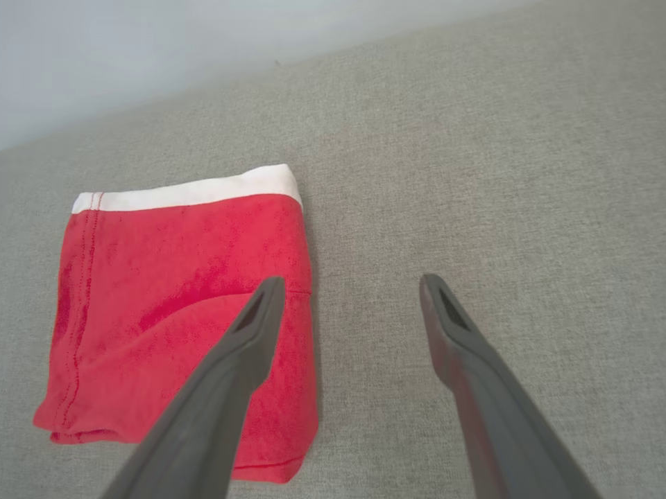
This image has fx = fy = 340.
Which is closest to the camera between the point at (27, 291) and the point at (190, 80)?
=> The point at (27, 291) is nearer.
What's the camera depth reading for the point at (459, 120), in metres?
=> It's about 0.232 meters away.
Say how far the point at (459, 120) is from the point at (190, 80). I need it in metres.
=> It's about 0.416 meters.
